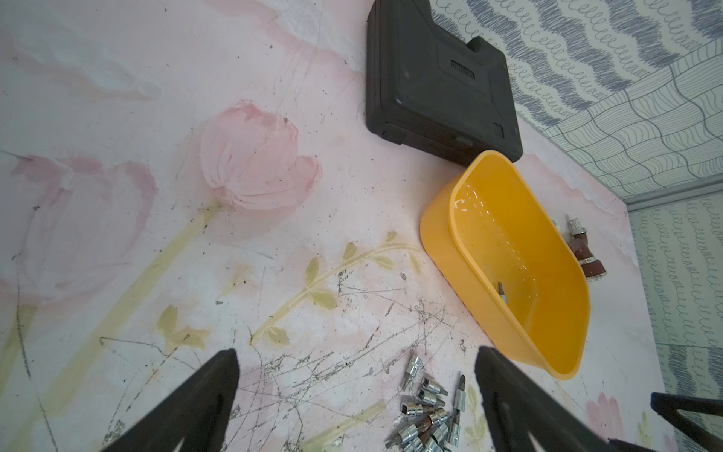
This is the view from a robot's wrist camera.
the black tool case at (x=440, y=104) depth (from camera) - 296 millimetres
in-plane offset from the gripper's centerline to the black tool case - right: 98 millimetres / up: 67 millimetres
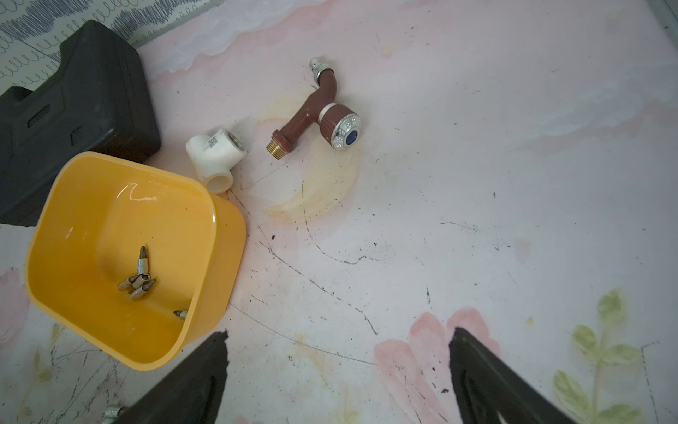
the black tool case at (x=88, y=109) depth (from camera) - 286 millimetres
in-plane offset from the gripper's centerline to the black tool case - left: 302 millimetres / up: 58 millimetres
